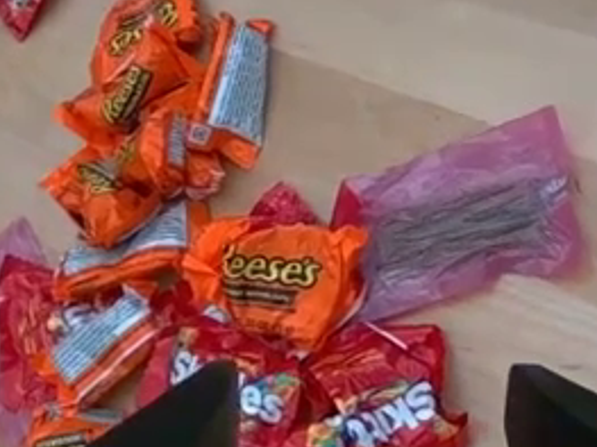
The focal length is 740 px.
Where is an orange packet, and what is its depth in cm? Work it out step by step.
Pixel: (94, 268)
Endpoints: (55, 290), (207, 219)
Apparent size = √((207 - 55)² + (290 - 219)²) = 168 px
Real size ≈ 7.8 cm
Distance from the camera = focal length · real size / apparent size = 740 · 7.8 / 168 = 34.4 cm
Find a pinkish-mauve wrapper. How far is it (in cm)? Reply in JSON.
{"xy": [509, 155], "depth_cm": 27.8}
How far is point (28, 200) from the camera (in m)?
0.403
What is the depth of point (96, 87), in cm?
36.3
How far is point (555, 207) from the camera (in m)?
0.264
